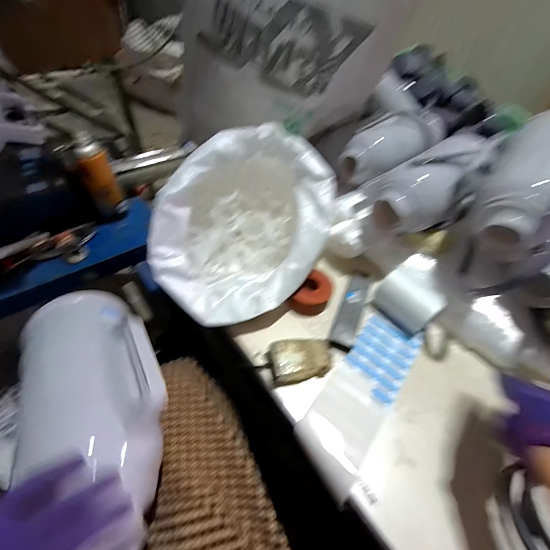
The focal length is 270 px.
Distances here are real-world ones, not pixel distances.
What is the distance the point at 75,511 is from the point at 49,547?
0.024m

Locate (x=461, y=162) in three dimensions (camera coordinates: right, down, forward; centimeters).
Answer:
(36.4, -21.9, 52.7)

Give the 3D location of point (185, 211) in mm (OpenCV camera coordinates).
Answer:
(-170, -121, 515)

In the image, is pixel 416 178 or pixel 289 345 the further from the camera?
pixel 416 178

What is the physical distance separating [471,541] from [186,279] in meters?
0.608

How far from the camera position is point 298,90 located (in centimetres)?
70.9

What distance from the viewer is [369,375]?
0.501 meters

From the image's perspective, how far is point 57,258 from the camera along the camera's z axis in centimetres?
53.2

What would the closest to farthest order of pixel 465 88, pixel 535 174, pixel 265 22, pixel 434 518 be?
1. pixel 434 518
2. pixel 535 174
3. pixel 265 22
4. pixel 465 88

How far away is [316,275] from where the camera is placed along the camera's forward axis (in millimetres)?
575

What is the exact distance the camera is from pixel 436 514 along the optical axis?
0.379m

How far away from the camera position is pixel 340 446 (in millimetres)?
423

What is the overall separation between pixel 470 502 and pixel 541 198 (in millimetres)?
486

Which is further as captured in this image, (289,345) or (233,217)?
(233,217)

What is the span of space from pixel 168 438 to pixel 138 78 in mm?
2676

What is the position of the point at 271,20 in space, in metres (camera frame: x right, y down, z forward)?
(-0.007, -0.548, 0.582)

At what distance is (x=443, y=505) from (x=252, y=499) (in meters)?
0.272

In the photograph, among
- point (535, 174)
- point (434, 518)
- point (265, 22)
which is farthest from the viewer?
point (265, 22)

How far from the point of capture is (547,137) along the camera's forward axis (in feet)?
1.669

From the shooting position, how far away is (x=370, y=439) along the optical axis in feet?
1.419

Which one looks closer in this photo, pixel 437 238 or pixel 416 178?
pixel 416 178

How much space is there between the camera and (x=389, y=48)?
786 mm

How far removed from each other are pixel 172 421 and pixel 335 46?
0.850 m
